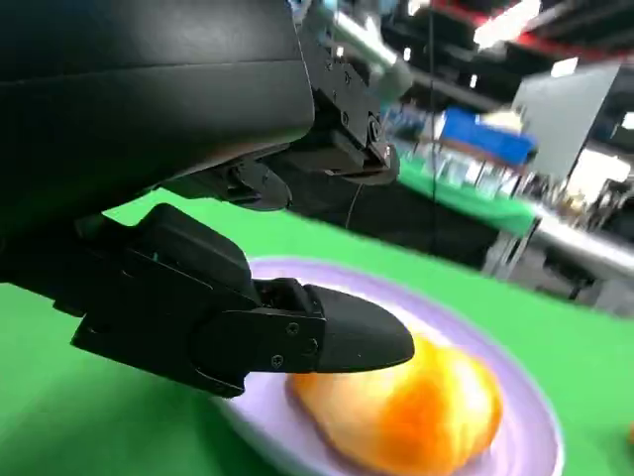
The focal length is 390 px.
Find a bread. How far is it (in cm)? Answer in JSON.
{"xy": [419, 416], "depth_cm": 14.6}
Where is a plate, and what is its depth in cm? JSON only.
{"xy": [267, 416], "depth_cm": 16.2}
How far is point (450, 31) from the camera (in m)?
5.528
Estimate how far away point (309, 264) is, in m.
0.274
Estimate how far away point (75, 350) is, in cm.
16.5
